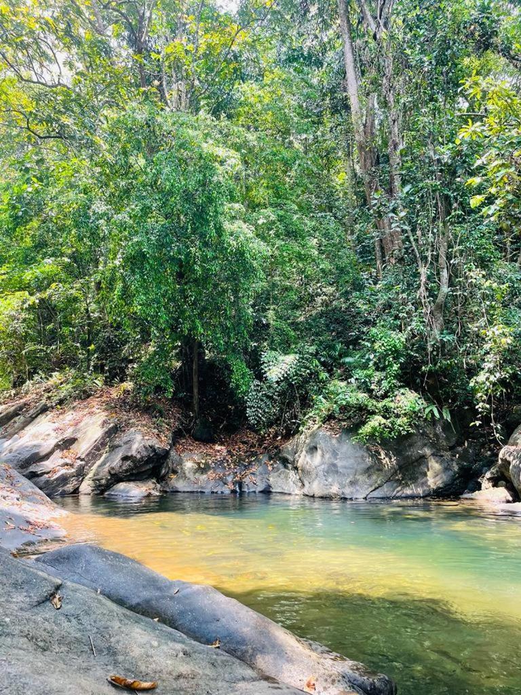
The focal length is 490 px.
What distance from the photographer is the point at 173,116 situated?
40.9ft

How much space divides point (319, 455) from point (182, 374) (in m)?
5.81

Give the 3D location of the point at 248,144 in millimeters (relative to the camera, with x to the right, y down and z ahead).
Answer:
(-376, -6431, 15375)

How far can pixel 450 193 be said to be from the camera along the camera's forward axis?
12273 millimetres

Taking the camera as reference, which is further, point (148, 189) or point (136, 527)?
point (148, 189)

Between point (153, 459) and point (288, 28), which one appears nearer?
point (153, 459)

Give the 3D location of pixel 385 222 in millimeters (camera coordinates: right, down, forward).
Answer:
(3718, -3698, 14430)

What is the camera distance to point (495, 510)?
349 inches

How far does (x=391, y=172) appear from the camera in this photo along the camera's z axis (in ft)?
46.8

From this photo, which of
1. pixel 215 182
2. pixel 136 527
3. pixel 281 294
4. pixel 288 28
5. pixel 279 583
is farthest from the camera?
pixel 288 28

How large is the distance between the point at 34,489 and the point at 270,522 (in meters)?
4.49

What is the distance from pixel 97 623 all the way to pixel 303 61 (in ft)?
70.9

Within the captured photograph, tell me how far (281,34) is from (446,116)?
10.6 meters

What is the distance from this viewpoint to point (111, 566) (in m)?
3.75

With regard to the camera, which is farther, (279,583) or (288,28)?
(288,28)

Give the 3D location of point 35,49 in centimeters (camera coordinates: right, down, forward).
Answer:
(-758, -1003, 1638)

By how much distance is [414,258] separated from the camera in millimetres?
13266

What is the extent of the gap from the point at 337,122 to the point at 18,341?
551 inches

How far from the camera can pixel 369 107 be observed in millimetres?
15414

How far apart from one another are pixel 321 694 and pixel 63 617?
139 centimetres

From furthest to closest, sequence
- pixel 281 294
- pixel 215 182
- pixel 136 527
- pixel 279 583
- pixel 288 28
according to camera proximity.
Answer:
pixel 288 28
pixel 281 294
pixel 215 182
pixel 136 527
pixel 279 583

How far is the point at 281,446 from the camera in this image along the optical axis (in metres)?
12.8

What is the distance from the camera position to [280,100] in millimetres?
17031
